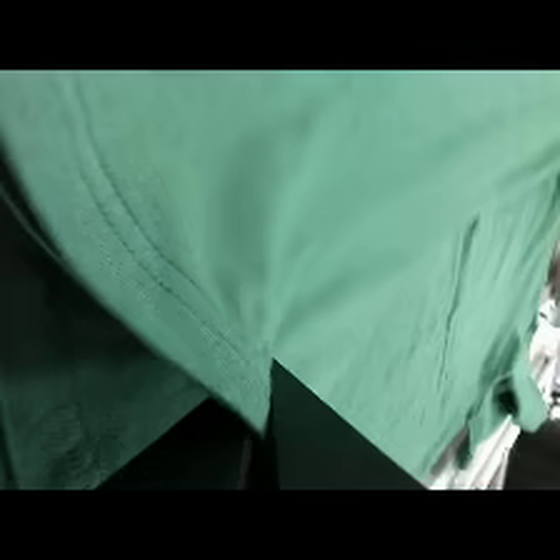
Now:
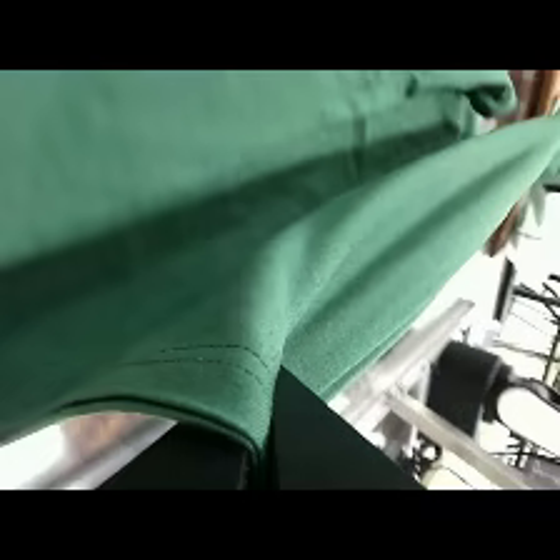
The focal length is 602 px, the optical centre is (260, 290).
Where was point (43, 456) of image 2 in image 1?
out of view
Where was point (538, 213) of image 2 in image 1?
out of view
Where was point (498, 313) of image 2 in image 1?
out of view
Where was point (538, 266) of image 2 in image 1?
out of view
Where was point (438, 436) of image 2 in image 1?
out of view
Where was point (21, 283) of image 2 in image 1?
out of view
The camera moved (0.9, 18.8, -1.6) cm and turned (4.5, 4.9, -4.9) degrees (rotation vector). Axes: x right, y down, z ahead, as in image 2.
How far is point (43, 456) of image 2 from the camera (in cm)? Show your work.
Same point in image 1: out of view, so can't triangulate
Depth by eye ≈ 30.0 cm
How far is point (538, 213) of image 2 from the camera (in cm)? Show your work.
Same point in image 1: out of view, so can't triangulate
Depth by eye ≈ 91.9 cm
